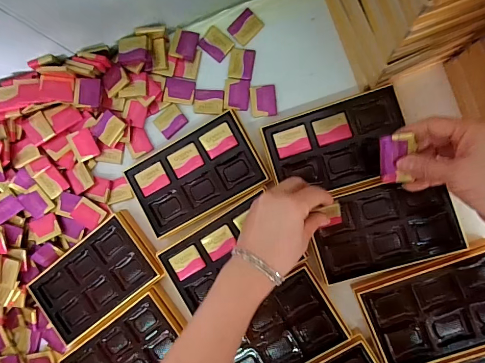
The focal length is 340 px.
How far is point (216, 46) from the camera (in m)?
0.44
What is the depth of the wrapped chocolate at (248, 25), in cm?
44.1
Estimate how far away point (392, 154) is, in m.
0.32
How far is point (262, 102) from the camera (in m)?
0.44
